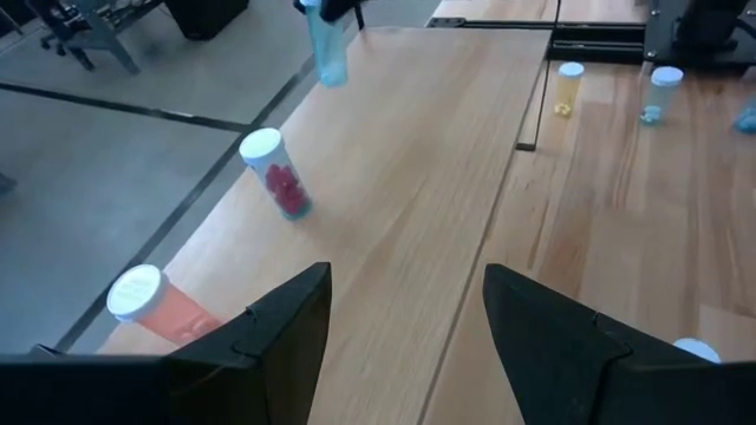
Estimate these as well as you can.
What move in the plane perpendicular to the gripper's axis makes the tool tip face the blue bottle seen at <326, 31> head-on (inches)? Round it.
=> left 2 in and up 3 in
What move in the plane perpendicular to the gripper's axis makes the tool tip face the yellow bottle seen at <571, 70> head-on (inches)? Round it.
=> right 8 in and up 3 in
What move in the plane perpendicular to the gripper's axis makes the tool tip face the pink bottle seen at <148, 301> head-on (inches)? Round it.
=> left 5 in and down 2 in
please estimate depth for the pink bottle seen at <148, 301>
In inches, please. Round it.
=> 7 in
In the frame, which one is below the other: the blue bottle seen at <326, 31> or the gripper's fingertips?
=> the gripper's fingertips
